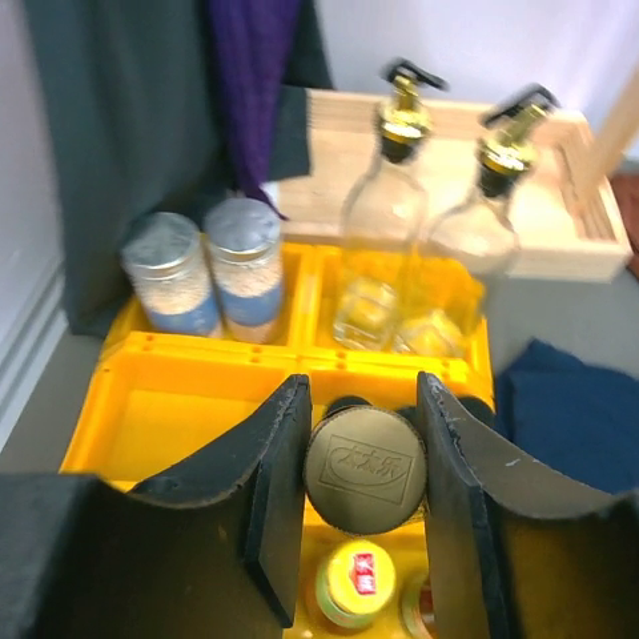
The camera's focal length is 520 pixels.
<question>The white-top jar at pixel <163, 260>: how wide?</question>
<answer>roughly 56 millimeters</answer>
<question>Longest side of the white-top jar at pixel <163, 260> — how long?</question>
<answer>Best guess, 102 millimeters.</answer>
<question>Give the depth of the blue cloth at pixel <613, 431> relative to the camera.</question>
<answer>I'd say 471 millimeters.</answer>
